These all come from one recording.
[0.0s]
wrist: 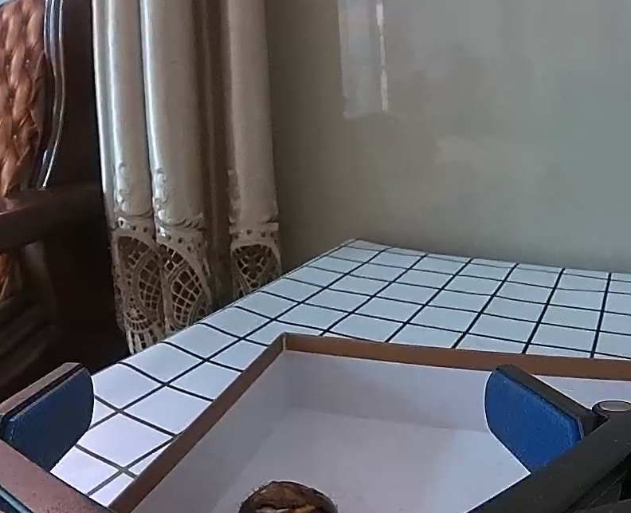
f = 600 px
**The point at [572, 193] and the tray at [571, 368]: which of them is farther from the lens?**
point at [572, 193]

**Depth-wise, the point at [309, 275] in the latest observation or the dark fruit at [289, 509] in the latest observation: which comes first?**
dark fruit at [289, 509] in the latest observation

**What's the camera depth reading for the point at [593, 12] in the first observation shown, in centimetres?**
50.6

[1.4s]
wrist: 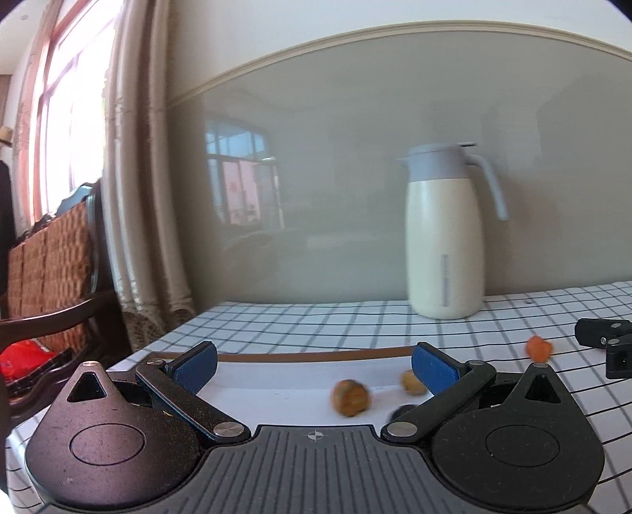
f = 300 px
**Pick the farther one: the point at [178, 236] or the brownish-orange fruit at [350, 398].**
point at [178, 236]

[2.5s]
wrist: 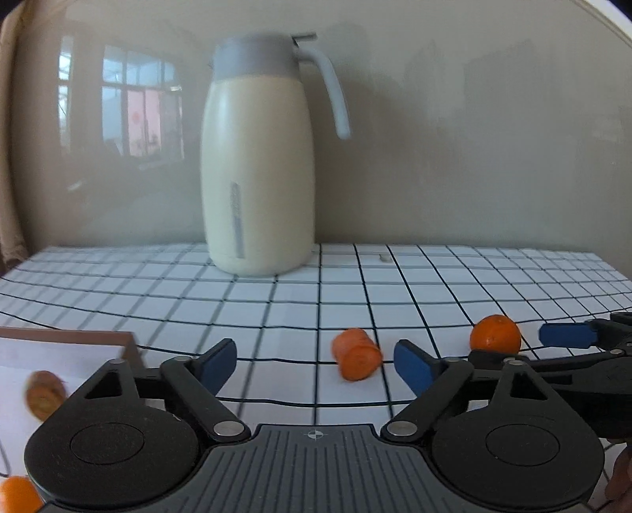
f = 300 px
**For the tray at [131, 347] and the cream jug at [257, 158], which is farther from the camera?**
cream jug

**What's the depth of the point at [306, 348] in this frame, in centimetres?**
22.9

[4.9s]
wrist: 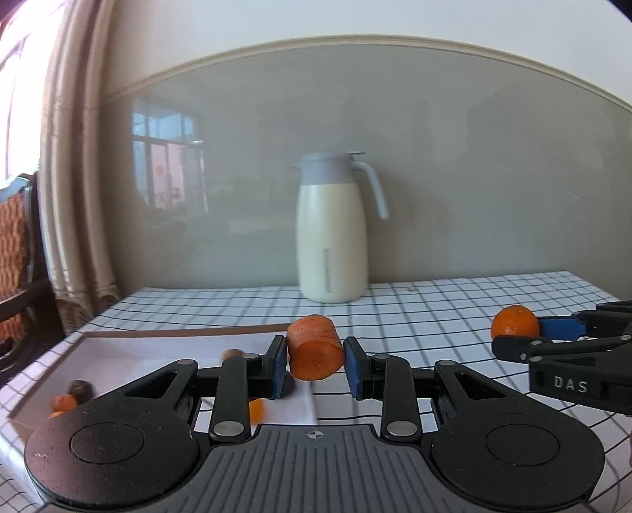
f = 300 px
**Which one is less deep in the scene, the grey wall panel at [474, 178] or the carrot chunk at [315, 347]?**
carrot chunk

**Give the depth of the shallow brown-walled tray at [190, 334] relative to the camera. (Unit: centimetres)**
37.0

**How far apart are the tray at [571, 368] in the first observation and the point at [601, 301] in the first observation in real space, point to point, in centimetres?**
22.4

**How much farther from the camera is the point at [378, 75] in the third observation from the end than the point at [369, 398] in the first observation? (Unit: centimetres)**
17.6

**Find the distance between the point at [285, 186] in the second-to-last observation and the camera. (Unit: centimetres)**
30.0

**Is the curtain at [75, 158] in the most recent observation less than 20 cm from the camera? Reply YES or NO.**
NO

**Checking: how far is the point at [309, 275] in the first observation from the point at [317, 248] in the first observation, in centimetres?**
16.6

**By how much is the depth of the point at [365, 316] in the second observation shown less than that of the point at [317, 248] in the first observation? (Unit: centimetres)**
22.6

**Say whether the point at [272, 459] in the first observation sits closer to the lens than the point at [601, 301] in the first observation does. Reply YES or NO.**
YES

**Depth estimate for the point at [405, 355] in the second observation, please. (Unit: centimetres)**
29.0

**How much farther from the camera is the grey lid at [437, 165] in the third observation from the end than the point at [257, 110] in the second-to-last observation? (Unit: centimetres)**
14.2

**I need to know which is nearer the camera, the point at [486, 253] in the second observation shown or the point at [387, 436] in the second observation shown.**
point at [387, 436] in the second observation shown

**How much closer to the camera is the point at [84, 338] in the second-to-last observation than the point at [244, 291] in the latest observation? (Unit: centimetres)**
49.2

